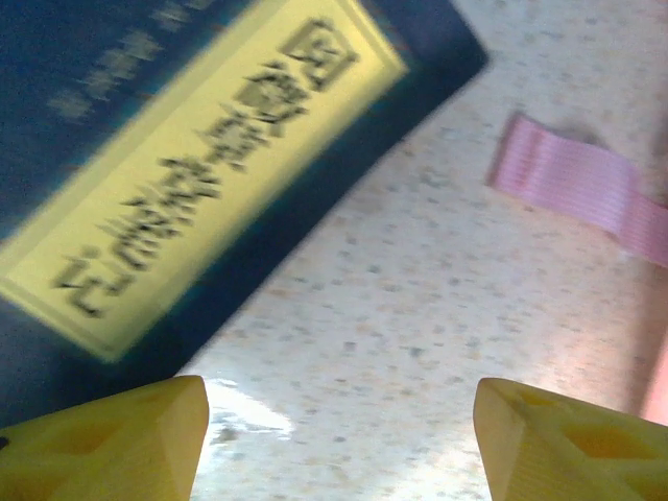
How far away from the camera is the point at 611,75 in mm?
150

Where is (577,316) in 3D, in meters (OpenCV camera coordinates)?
(0.110, 0.030, 0.182)

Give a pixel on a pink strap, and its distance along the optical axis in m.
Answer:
[586,188], 0.146 m

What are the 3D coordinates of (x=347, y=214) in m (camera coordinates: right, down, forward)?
(0.004, -0.010, 0.119)

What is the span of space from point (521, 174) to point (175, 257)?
117 millimetres

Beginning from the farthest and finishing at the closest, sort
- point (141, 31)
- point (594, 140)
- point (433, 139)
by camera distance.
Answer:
point (594, 140), point (433, 139), point (141, 31)

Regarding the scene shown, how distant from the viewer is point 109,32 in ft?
0.235

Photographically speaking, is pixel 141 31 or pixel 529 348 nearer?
pixel 141 31

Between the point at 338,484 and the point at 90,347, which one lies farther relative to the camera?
the point at 338,484

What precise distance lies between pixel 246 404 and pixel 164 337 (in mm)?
44

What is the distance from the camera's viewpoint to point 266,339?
119mm

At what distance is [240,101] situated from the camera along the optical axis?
8.2 cm

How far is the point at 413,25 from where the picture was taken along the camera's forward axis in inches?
3.47

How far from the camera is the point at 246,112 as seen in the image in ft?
0.271

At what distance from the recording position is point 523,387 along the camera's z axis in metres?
0.083

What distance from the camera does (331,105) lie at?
0.288ft

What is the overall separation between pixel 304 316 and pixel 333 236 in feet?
0.084

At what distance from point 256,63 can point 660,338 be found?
253 millimetres
